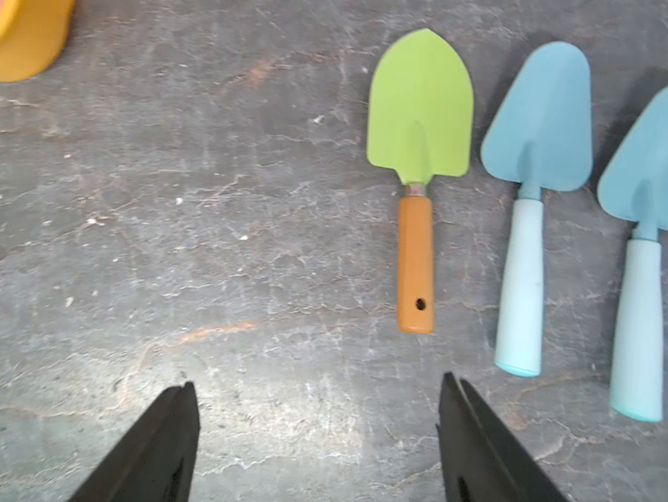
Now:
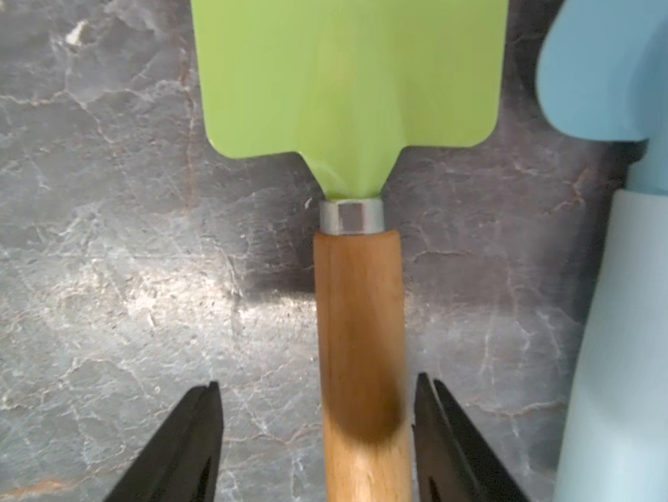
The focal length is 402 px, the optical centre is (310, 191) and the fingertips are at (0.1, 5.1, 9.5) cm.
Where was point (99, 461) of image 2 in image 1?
[275, 312]
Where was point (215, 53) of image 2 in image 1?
[373, 130]
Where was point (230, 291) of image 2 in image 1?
[356, 227]
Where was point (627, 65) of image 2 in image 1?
[512, 153]
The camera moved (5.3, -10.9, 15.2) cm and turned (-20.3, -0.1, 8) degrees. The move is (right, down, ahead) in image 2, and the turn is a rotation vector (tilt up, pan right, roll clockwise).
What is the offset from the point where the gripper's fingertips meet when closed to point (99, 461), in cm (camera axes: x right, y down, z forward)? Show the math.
Match in image 1: (275, 312)
Lens distortion: small
Corrected for the turn = (275, 312) rotated by (20.3, 0.1, -8) degrees = (284, 170)
Shift in y = 170 − 461 = -291 px
Pixels from centre = 170 − 191 = -21 px
Depth = (focal length × move down − pixels from centre × move ahead) / shift = (402 × (-10.9) − (-21) × 15.2) / (-291) = (-4381.8 − (-319.2)) / (-291) = -4062.6 / (-291) = 14.0 cm
Right of the camera ≈ -7.4 cm
Down from the camera ≈ 8.8 cm
Offset = (right, down, depth) − fingertips = (-7.4, 8.8, 14.0) − (0.1, 5.1, 9.5) = (-7.5, 3.7, 4.5) cm
Would closing now pinch that exact spot? no
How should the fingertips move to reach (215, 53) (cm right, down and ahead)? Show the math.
Match in image 1: (373, 130)
Lens distortion: small
Corrected for the turn = (373, 130) rotated by (20.3, 0.1, -8) degrees = (361, -41)
Shift in x = 361 − 215 = 146 px
Pixels from centre = 361 − 310 = 51 px
Depth = (focal length × move right − pixels from centre × move ahead) / shift = (402 × 5.3 − 51 × 15.2) / 146 = (2130.6 − 775.2) / 146 = 1355.4 / 146 = 9.3 cm
Right of the camera ≈ -2.2 cm
Down from the camera ≈ -3.0 cm
Offset = (right, down, depth) − fingertips = (-2.2, -3.0, 9.3) − (0.1, 5.1, 9.5) = (-2.3, -8.1, -0.2) cm
Would closing now pinch that exact spot? no
